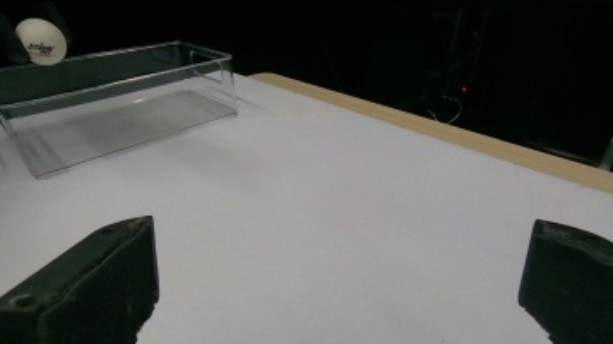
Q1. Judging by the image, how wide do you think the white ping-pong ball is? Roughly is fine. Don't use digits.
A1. Three centimetres.

